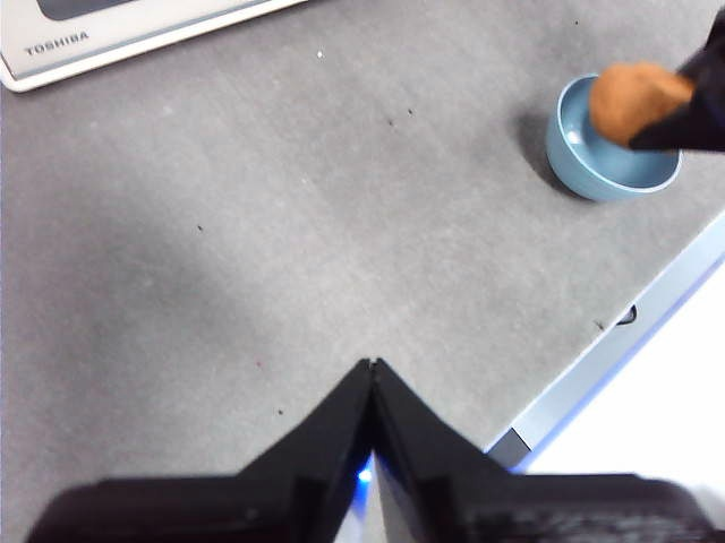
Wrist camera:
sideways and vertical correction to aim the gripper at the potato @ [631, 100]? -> Right: 6.8 inches, up: 2.3 inches.
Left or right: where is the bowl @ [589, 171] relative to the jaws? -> Right.
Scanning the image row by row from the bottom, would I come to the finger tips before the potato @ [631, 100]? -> Yes.
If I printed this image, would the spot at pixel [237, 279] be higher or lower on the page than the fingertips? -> Higher.
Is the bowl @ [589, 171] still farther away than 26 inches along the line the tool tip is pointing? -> No.
